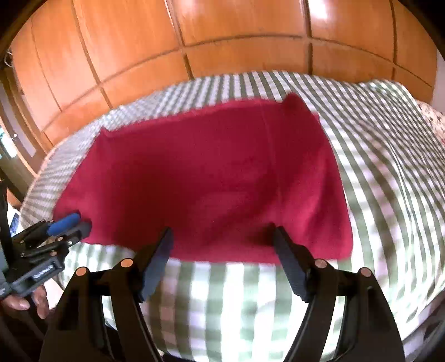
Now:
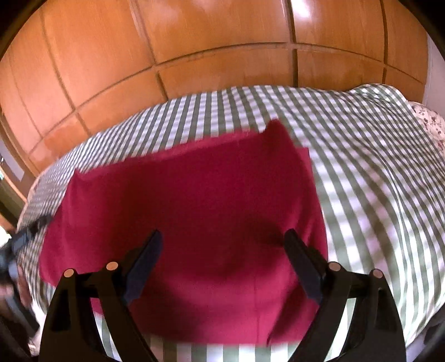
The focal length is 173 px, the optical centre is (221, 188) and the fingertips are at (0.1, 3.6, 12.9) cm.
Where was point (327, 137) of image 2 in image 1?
[336, 115]
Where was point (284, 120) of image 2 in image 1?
[300, 97]
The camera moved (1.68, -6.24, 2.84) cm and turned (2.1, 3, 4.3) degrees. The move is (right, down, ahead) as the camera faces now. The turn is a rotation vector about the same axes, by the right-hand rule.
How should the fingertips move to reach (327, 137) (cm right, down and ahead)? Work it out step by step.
Match in image 1: (336, 115)
Lens distortion: too large to triangulate
Depth by eye ≈ 25.1 cm
Right of the camera ≈ 18.5 cm
Down from the camera ≈ -8.7 cm
Offset = (right, down, depth) - fingertips = (18.5, -8.7, 25.1) - (0.1, 3.6, 12.9) = (18.4, -12.3, 12.2) cm
Between the fingers? no
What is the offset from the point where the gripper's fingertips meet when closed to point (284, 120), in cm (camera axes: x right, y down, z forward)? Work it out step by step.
Match in image 1: (300, 97)
Lens distortion: too large to triangulate
Depth by eye ≈ 28.1 cm
Right of the camera ≈ 11.5 cm
Down from the camera ≈ -12.1 cm
Offset = (right, down, depth) - fingertips = (11.5, -12.1, 28.1) - (0.1, 3.6, 12.9) = (11.4, -15.7, 15.2) cm
Between the fingers? no
